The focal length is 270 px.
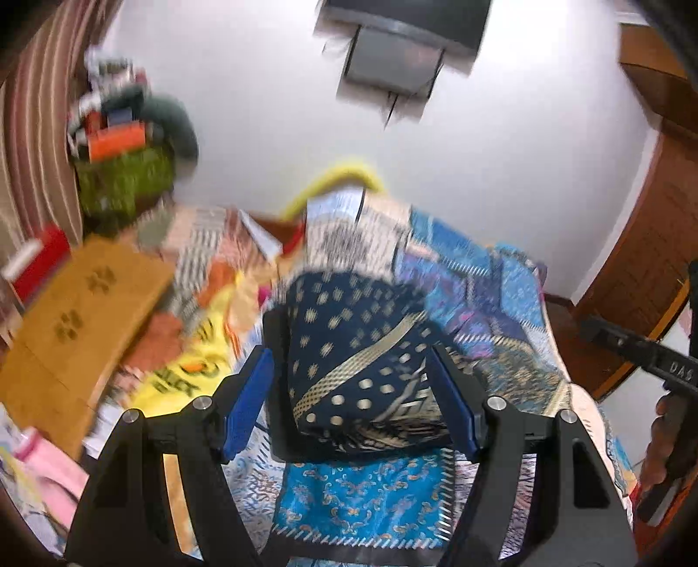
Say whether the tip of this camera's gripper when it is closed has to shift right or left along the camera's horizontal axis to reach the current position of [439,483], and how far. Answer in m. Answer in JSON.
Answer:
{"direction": "right", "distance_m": 0.109}

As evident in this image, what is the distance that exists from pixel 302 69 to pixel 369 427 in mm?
1330

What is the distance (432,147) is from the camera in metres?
1.166

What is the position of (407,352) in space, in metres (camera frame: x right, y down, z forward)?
(0.063, 0.079, 0.284)

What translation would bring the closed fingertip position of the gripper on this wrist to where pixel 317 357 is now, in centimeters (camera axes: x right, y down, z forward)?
(-2.8, 3.1, 9.3)

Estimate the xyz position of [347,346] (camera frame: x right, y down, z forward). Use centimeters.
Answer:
(-0.3, 5.7, 23.3)

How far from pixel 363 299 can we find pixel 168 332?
15.94 inches

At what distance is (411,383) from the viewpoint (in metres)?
0.224

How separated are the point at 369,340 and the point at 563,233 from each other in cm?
191.1

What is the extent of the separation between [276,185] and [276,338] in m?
1.165

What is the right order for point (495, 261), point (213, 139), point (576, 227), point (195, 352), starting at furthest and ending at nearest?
point (576, 227), point (213, 139), point (495, 261), point (195, 352)

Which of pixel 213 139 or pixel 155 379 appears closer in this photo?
pixel 155 379

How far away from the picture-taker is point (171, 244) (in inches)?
26.07

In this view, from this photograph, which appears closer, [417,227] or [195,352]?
[195,352]

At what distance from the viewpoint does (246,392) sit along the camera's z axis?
3.30 inches

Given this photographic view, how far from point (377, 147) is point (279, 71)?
0.610m

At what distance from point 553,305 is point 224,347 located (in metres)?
2.327

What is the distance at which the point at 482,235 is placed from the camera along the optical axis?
1.473 m

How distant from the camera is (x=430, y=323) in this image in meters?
0.345

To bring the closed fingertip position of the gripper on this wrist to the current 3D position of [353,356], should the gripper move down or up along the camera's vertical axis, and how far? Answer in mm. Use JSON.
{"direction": "down", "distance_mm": 29}

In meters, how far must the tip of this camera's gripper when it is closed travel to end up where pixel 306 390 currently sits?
0.102

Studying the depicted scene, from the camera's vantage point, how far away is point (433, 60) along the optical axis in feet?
2.722

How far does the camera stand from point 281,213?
140.2 centimetres

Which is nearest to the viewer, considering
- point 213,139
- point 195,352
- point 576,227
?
point 195,352

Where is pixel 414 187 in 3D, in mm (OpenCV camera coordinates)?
(334, -487, 1309)

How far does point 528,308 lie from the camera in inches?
25.48

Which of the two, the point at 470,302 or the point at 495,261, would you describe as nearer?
the point at 470,302
